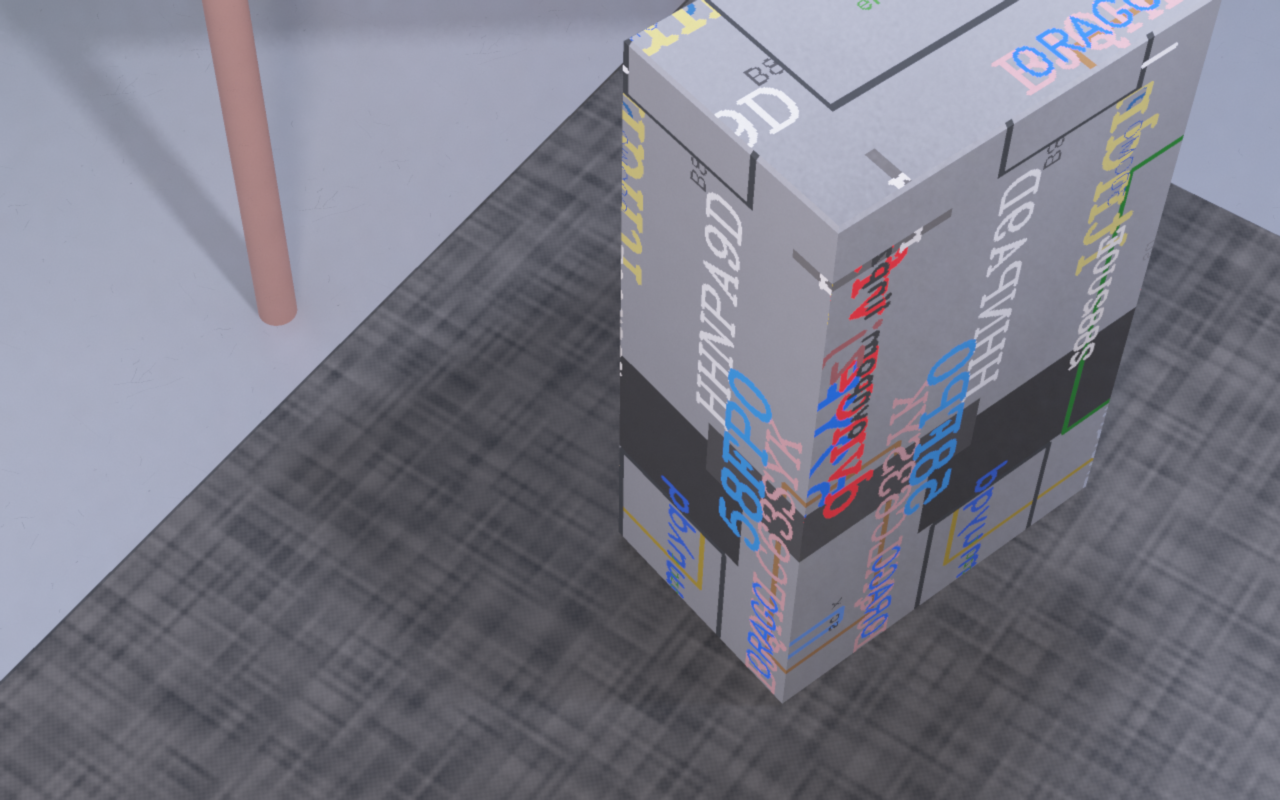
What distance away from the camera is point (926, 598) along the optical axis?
1.929 ft

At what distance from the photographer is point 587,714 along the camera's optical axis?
569 millimetres

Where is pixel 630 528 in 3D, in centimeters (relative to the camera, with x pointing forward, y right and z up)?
(59.2, -0.2, -3.2)

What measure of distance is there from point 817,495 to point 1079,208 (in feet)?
0.264

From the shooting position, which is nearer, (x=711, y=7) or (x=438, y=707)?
(x=711, y=7)

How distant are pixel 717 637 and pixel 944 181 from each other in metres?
0.170

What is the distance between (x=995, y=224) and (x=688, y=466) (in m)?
0.103

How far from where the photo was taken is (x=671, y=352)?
0.520 m

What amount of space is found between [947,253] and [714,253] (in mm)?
46

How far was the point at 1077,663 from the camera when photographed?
0.579 m

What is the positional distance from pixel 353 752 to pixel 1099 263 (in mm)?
205

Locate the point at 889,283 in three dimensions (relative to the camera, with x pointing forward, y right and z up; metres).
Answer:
(0.462, 0.048, 0.022)

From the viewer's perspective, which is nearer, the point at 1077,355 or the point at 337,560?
the point at 1077,355

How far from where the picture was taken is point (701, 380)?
20.27 inches

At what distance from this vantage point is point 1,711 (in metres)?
0.568

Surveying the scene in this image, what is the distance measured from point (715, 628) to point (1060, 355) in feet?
0.353

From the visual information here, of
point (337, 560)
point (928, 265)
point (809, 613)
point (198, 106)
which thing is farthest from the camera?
point (198, 106)

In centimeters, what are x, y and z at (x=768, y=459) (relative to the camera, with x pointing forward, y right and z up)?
(50.8, 2.7, -1.3)

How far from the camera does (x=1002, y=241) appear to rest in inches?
19.01

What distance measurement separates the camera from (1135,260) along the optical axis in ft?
1.753

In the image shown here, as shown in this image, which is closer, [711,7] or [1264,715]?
[711,7]

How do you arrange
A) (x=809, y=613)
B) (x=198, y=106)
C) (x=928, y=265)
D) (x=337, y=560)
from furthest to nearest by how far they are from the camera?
(x=198, y=106) > (x=337, y=560) > (x=809, y=613) > (x=928, y=265)

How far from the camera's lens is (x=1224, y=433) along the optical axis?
2.039 ft
